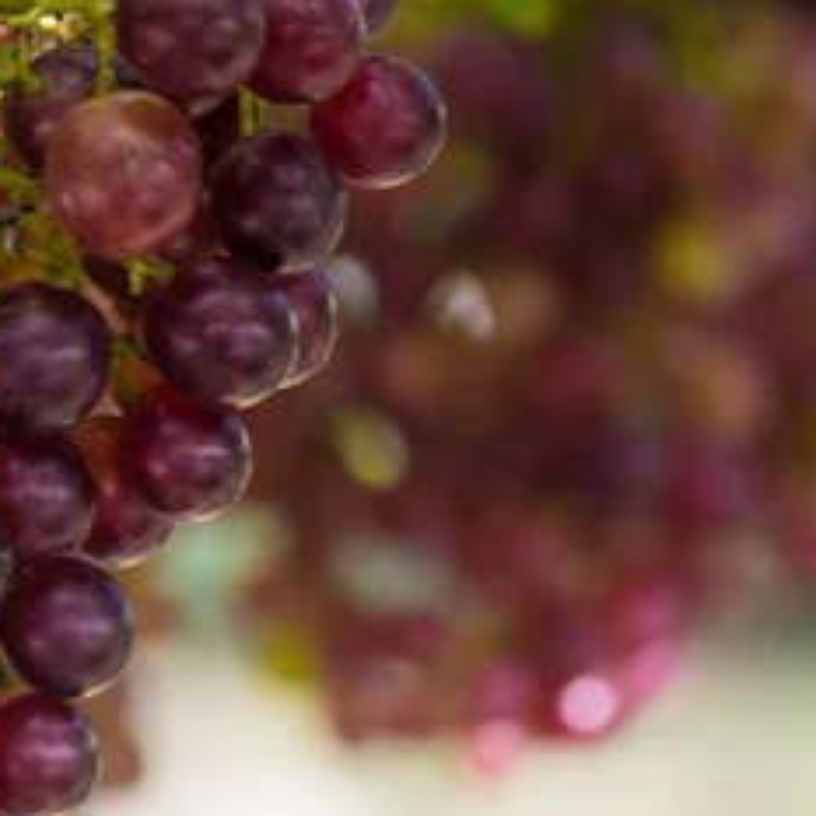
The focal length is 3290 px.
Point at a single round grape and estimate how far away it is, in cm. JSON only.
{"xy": [124, 173], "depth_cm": 36.9}
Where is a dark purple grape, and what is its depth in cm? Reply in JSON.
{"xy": [190, 26], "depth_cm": 36.8}
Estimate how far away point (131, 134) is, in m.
0.37
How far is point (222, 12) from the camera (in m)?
0.37
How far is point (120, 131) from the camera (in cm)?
37.1
